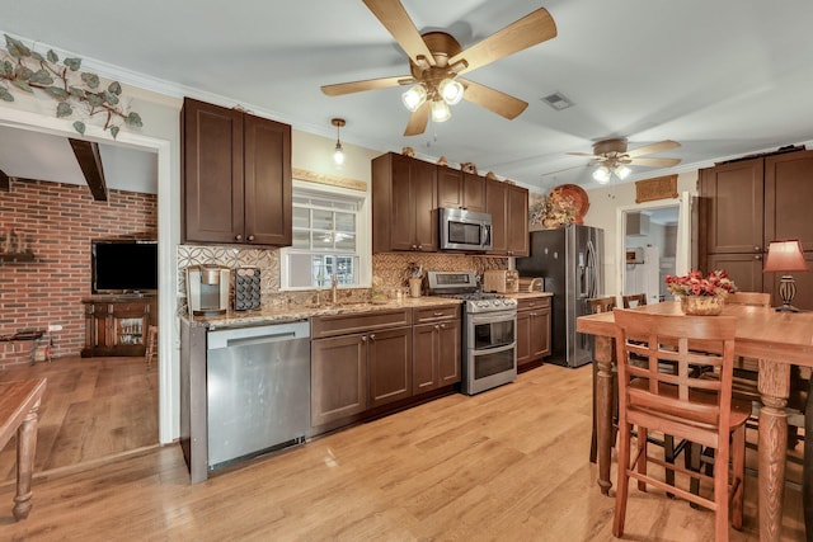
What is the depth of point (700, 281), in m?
1.98
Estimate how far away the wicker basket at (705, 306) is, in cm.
199.1
